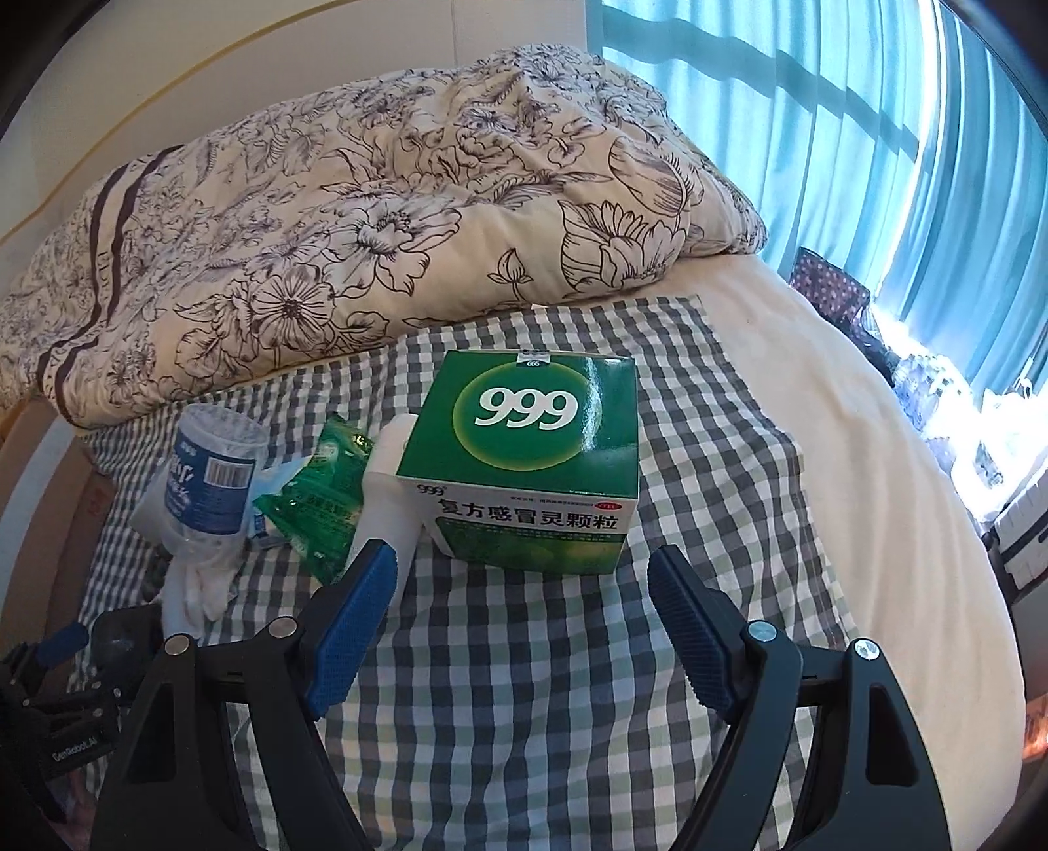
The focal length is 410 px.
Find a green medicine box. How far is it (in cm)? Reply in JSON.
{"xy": [518, 465], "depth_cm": 14.6}
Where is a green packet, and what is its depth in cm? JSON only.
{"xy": [314, 509], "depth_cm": 19.2}
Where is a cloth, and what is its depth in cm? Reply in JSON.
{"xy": [515, 710], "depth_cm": 15.1}
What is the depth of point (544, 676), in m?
0.162
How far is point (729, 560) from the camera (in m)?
0.172
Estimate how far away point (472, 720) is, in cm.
15.0
